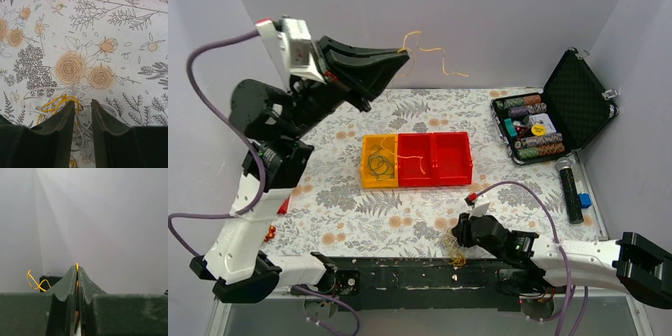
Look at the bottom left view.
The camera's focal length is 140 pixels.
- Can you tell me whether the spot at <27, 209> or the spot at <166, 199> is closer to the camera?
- The spot at <166, 199>
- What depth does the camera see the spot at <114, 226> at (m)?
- 0.735 metres
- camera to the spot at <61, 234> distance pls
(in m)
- 0.869 metres
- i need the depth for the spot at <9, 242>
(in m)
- 0.742 metres
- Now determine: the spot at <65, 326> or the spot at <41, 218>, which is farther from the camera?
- The spot at <41, 218>
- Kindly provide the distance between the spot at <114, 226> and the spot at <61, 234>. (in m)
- 0.333 metres
